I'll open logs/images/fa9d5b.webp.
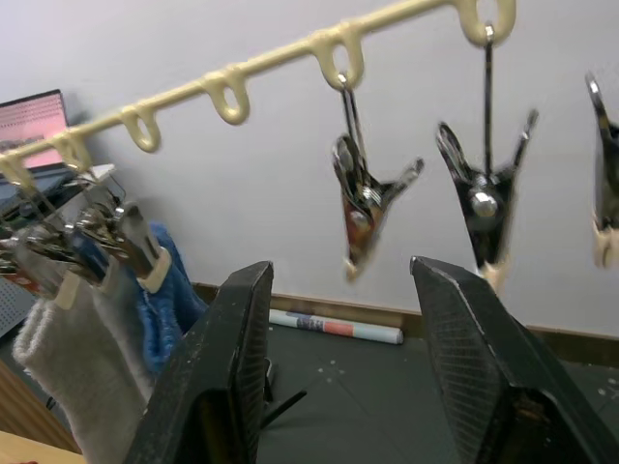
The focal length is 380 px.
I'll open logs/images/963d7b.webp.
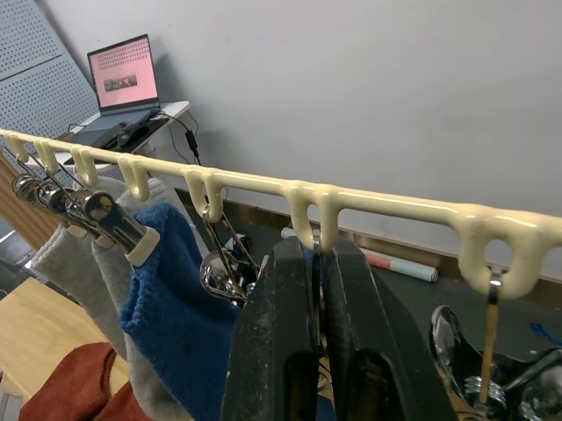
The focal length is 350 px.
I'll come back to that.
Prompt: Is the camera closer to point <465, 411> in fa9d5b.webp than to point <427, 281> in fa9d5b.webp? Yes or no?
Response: yes

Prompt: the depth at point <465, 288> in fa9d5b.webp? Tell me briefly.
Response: Estimated at 77 millimeters.

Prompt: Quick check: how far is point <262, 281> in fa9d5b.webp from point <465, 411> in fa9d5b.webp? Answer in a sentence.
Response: I get 50 millimeters.

